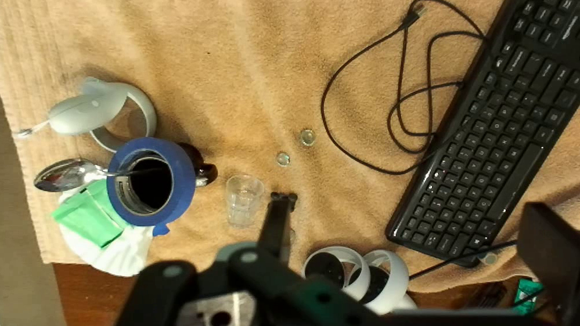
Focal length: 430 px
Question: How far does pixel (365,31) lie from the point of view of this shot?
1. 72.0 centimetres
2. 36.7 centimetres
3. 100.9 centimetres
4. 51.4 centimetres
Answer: 4

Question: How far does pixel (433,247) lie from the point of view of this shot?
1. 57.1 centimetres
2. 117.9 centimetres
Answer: 1

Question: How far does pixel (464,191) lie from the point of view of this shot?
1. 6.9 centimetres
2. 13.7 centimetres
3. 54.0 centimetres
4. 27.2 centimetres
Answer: 3

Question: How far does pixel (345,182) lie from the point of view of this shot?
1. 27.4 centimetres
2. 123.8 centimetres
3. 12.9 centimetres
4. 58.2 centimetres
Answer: 4

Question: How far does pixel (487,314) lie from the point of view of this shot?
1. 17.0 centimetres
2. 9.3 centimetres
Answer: 2

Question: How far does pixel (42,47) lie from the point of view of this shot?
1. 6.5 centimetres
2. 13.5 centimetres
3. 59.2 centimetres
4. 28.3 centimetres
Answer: 3

